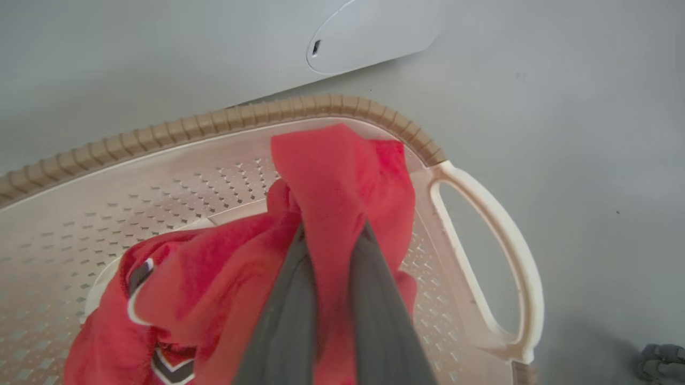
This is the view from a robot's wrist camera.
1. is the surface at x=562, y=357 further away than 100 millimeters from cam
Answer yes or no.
Yes.
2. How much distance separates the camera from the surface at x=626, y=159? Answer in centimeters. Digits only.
39.2
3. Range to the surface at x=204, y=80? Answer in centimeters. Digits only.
20.2
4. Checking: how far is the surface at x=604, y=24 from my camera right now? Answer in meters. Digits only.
0.436
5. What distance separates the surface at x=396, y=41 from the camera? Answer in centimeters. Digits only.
26.0
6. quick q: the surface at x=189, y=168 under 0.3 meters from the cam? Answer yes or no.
Yes.
